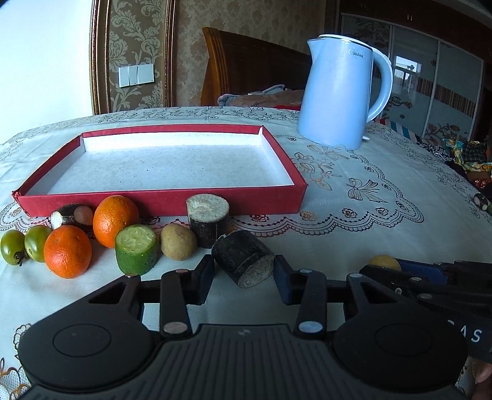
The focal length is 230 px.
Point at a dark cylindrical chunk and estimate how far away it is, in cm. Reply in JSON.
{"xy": [240, 253], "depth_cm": 13.9}
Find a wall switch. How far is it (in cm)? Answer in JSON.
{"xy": [123, 72], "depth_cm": 74.7}
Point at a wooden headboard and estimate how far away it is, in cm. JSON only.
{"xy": [243, 64], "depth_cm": 121.8}
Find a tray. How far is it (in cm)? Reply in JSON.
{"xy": [157, 166], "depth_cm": 29.3}
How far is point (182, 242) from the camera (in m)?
0.161
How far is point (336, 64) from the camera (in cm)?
35.3
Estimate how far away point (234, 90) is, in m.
1.204
